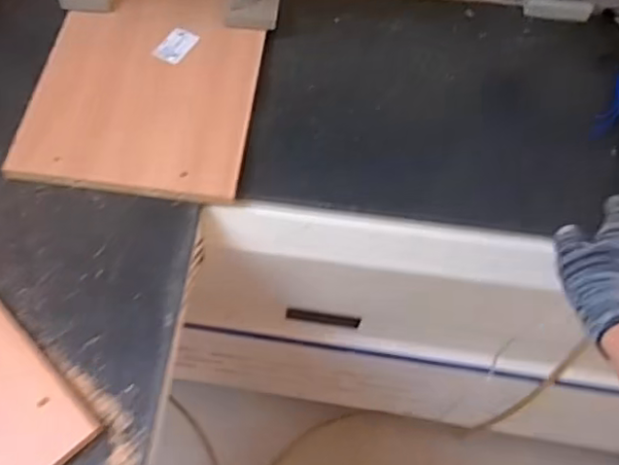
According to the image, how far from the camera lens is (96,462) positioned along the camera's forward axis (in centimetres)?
56.6

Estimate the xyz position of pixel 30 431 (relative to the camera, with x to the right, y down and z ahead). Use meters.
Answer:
(-0.270, 0.192, 0.559)

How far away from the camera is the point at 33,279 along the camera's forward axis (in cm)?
66.5

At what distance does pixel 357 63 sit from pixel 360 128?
0.12 m

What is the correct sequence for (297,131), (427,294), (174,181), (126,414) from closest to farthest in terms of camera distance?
(126,414) → (174,181) → (297,131) → (427,294)

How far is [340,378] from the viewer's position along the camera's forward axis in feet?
4.01

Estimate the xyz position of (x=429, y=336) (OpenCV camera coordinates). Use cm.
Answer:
(17.5, 16.1, 100.3)

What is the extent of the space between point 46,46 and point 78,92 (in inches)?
4.08

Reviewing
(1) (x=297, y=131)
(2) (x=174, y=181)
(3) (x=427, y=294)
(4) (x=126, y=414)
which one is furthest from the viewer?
(3) (x=427, y=294)

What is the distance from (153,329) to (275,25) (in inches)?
19.05

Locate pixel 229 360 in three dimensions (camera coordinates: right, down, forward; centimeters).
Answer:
(-15.2, 23.6, 113.6)

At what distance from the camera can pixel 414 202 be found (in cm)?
80.8

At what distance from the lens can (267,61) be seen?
0.88 metres

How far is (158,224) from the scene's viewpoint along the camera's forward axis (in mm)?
720

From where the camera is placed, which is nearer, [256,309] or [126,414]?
[126,414]

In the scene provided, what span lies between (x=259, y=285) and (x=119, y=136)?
0.33 meters

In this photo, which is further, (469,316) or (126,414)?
(469,316)

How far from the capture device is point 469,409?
1.23 meters

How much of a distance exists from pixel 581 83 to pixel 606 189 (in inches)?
6.89

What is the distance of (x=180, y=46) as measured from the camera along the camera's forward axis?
85.9 cm

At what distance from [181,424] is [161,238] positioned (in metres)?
0.79

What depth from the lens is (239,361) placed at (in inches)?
44.90

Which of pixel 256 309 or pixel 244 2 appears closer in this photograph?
pixel 244 2
